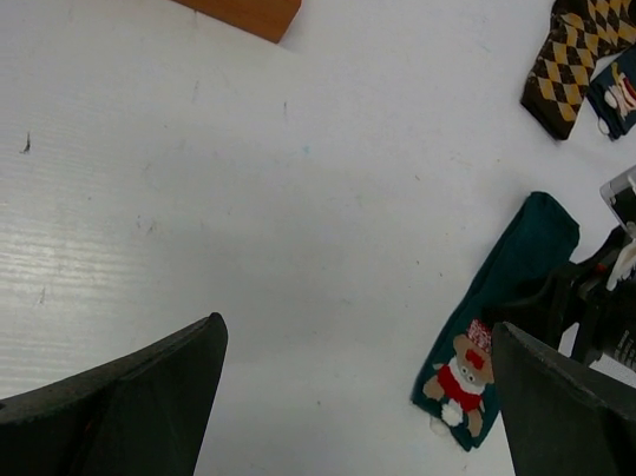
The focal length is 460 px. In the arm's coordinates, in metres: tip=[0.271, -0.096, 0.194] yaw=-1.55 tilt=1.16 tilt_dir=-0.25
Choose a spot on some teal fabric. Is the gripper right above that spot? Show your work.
Teal fabric: pixel (454, 390)
Where the gripper would land: (220, 348)
Offset right in the picture ~ 0.193 m
Offset up in the picture ~ -0.028 m
Picture right, in the arm's axes = (cos(yaw), sin(yaw)) = (cos(-1.55), sin(-1.55)) = (0.021, -1.000)
Picture up, in the arm's axes = (-sin(yaw), cos(yaw)) = (1.000, 0.021)
Move = offset right * picture right + offset up * picture up = 0.193 * (0.021, -1.000) + (-0.028) * (1.000, 0.021) = (-0.024, -0.194) m
Goal = tip + move = (0.271, -0.096) + (-0.024, -0.194) = (0.247, -0.290) m
Distance to move = sqrt((-0.024)**2 + (-0.194)**2) = 0.195 m
Lined up (within 0.02 m)? 0.195 >= 0.02, so no
